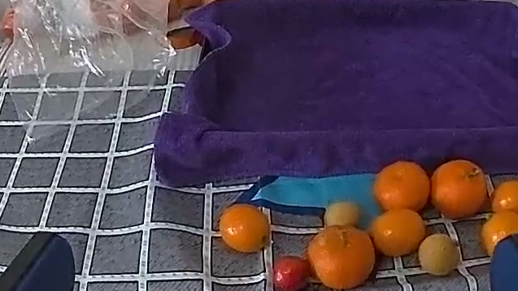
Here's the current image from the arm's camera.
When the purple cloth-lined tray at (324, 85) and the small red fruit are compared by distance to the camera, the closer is the small red fruit.
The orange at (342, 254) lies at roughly 11 in from the camera.
